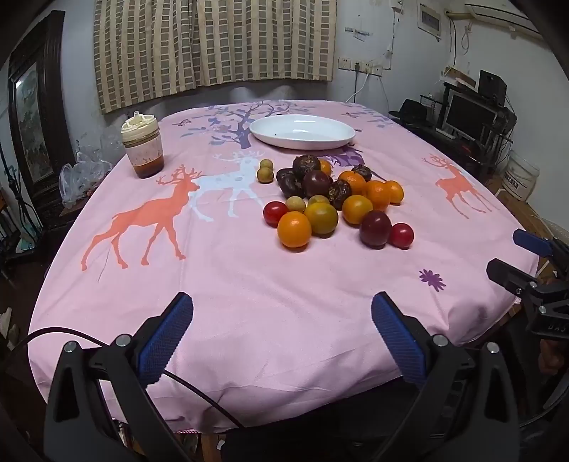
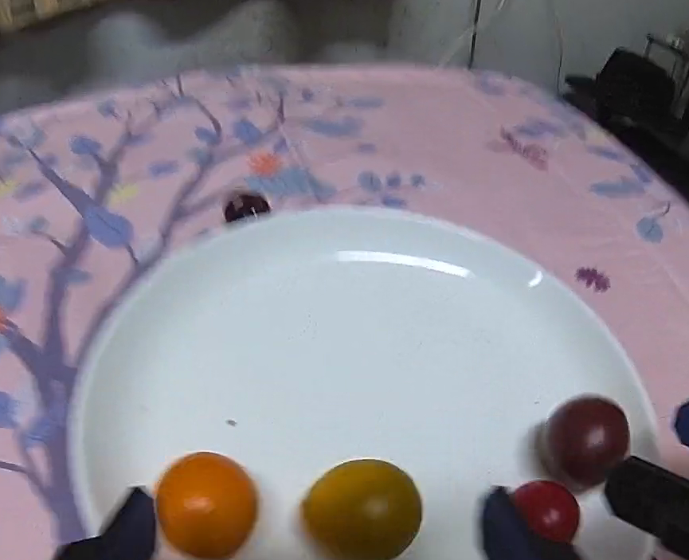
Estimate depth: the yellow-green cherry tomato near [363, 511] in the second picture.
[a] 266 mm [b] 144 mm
b
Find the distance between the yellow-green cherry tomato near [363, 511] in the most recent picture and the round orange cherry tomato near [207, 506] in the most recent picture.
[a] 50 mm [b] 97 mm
a
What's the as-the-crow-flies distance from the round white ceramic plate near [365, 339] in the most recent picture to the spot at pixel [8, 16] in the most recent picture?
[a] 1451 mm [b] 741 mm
b
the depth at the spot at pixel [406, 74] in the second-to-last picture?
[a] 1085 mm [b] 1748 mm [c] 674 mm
a
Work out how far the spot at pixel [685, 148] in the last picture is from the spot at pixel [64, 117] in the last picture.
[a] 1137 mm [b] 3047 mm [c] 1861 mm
a
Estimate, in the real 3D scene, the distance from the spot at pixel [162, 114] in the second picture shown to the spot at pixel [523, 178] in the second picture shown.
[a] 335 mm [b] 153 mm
a
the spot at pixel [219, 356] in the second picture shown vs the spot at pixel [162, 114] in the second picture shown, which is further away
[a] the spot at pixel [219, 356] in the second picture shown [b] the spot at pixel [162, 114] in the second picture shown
b
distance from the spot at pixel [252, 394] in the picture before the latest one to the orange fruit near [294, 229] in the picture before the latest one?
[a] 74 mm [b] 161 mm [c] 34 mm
b
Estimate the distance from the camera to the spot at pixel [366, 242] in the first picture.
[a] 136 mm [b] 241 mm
b
